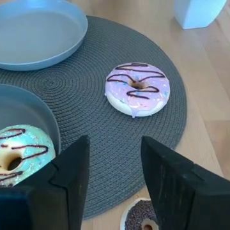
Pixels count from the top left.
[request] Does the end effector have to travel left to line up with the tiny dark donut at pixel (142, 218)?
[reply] No
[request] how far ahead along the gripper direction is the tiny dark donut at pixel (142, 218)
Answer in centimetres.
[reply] 4 cm
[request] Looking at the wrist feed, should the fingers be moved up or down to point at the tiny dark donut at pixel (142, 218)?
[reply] Down
